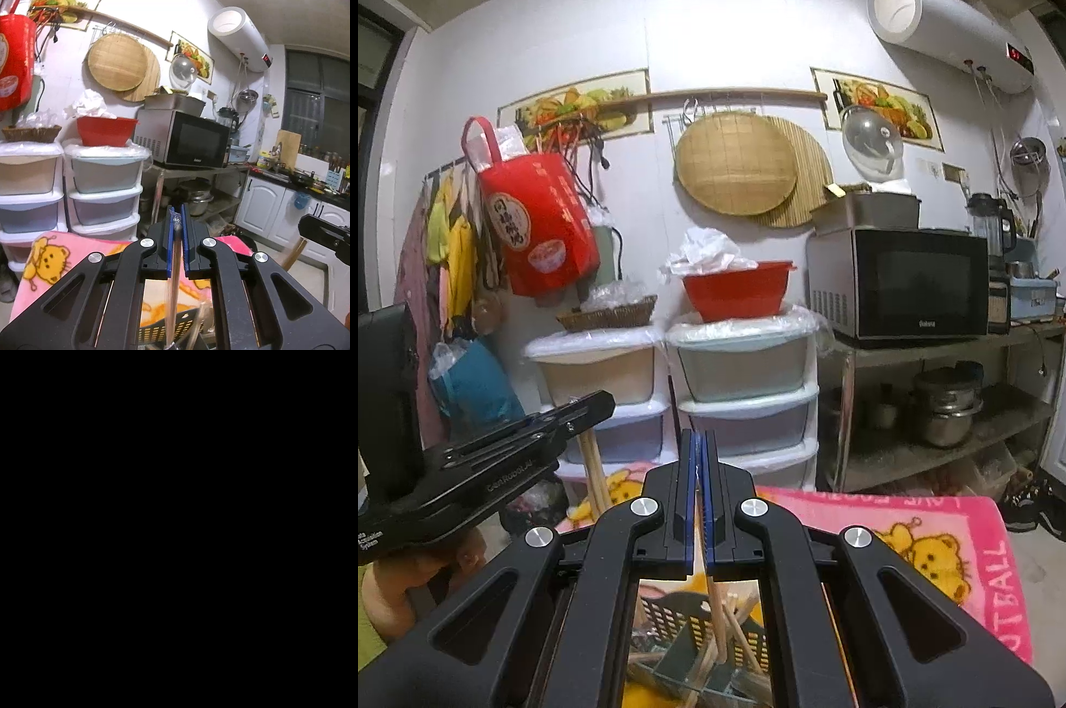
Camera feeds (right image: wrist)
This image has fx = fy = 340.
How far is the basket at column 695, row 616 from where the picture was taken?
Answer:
About 24.7 centimeters
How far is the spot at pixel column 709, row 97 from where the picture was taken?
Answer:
About 88.2 centimeters
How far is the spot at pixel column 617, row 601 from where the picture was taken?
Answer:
About 4.8 centimeters
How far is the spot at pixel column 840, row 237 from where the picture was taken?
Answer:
About 74.2 centimeters
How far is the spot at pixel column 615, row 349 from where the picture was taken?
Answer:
About 71.5 centimeters
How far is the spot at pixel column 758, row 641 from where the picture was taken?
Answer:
About 22.5 centimeters
